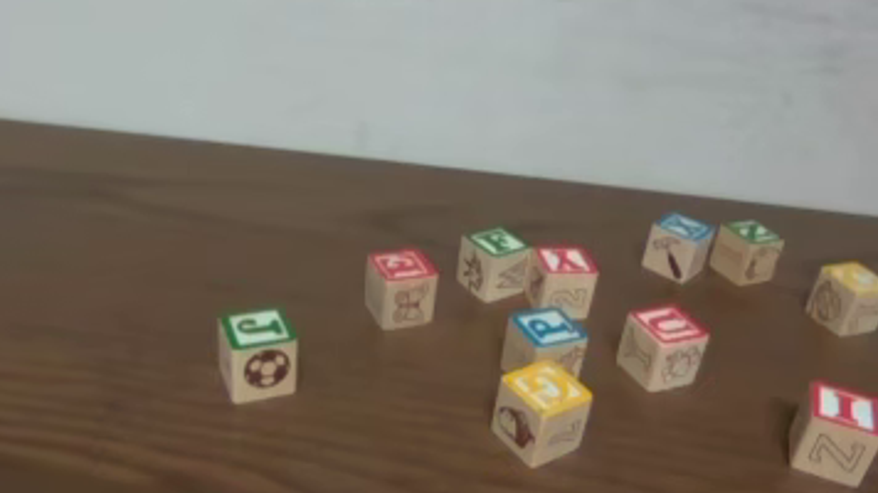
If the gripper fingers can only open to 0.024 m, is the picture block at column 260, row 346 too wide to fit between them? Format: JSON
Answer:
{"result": true}
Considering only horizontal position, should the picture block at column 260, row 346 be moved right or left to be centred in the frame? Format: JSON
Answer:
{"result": "right"}
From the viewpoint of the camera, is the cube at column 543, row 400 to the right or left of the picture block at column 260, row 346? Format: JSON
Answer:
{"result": "right"}
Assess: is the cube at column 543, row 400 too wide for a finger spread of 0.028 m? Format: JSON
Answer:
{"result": true}
